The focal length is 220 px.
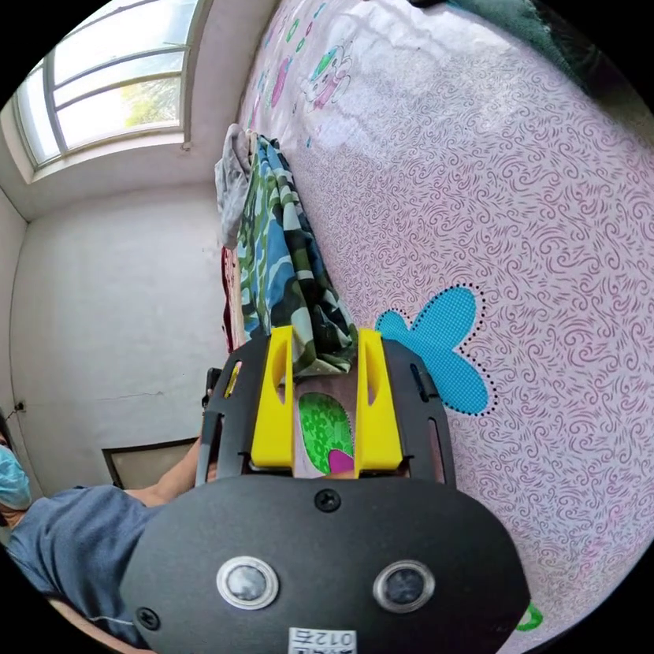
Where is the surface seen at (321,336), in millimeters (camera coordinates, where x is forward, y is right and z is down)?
(214, -5, 9)

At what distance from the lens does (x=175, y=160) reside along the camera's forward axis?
64.54 inches

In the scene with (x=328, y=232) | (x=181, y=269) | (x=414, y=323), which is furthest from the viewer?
(x=181, y=269)

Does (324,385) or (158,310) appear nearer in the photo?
(324,385)

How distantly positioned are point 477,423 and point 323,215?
0.277 meters

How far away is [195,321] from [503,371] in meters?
2.375

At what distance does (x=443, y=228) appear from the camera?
0.132 metres

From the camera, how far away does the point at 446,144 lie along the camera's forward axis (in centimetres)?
11.2

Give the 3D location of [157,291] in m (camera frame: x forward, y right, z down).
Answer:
(1.849, -1.712, -0.369)

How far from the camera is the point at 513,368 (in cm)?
10.1

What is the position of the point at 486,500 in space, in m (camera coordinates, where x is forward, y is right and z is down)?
(0.105, 0.116, 0.124)

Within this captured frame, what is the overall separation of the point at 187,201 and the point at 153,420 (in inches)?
95.39

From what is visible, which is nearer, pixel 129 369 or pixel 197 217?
pixel 129 369

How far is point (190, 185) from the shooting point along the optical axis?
209.8 centimetres

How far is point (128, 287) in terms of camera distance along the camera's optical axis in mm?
1692

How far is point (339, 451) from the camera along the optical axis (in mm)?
297

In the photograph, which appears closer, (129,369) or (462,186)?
(462,186)

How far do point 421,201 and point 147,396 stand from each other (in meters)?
2.439

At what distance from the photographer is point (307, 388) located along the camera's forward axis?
369mm

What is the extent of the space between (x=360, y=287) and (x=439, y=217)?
0.106 meters

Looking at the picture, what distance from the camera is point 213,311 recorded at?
2109mm

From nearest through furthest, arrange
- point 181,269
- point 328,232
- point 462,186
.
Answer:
point 462,186
point 328,232
point 181,269

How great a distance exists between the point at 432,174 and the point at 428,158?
0.048 ft
